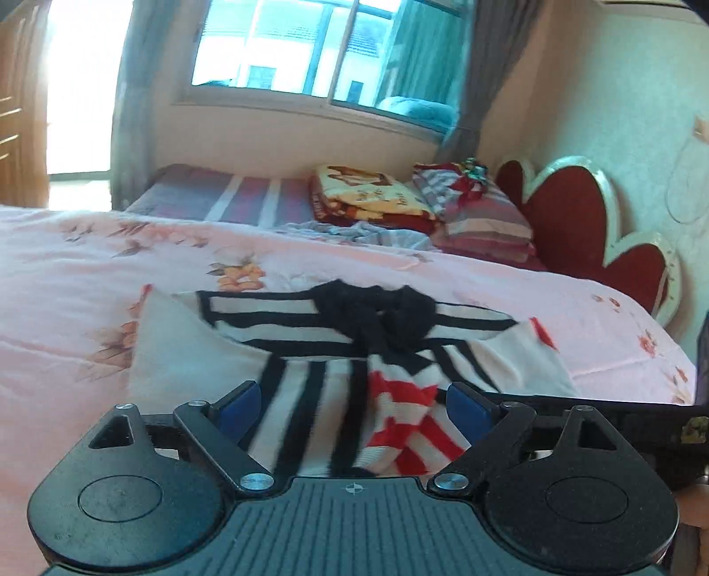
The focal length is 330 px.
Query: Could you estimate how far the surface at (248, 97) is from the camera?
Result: 1.46 meters
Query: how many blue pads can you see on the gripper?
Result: there are two blue pads on the gripper.
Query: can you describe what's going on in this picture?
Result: a dark gripper is reaching toward some striped clothing laid out on a pink floral sheet in a bedroom. behind it there's a striped bedcover with folded bedding on it, plus a bright window with curtains. a red headboard with a pale scalloped edge stands on the right.
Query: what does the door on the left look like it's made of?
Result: it looks like it's made of wood.
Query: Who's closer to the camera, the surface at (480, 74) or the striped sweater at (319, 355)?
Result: the striped sweater at (319, 355)
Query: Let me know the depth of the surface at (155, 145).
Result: 1.44 meters
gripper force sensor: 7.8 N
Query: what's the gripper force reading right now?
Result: it's 7.8 N
